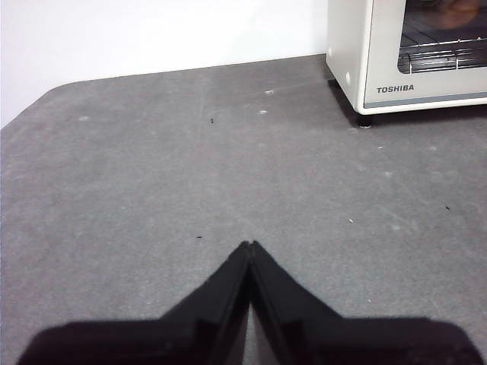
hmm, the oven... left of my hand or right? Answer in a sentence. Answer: With the gripper as reference, the oven sits to the right.
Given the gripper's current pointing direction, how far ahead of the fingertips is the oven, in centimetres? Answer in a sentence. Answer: The gripper's remaining advance to be level with the oven is 29cm.
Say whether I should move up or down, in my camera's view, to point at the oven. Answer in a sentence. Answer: To line up on the oven, the camera view shows the gripper should go up.
